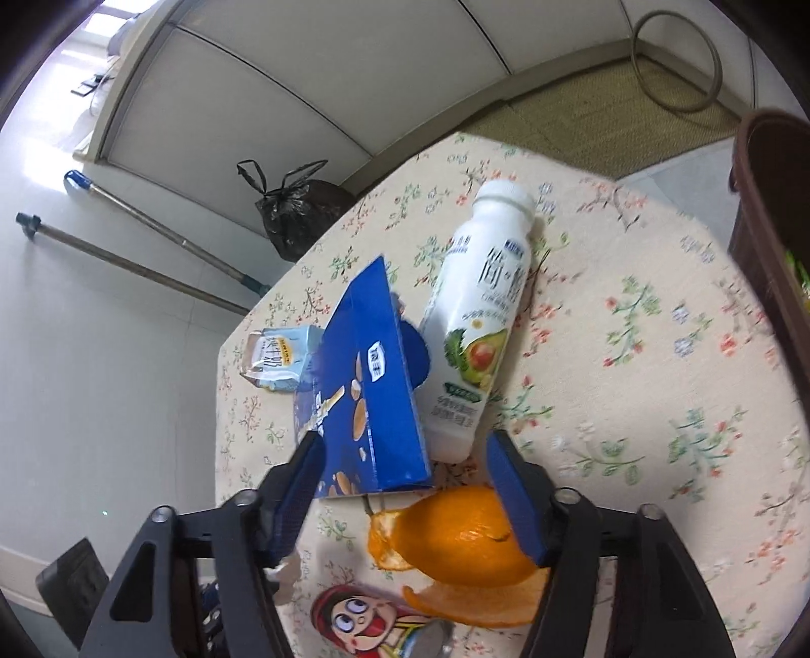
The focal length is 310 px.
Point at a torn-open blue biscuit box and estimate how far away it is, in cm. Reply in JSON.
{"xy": [355, 387], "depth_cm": 12.2}
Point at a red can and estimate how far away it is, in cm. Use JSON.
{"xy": [361, 620], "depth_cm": 13.1}
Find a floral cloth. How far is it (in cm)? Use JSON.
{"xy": [645, 382], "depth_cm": 12.3}
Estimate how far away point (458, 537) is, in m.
0.114
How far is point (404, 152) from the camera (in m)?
0.655
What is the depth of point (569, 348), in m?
0.154
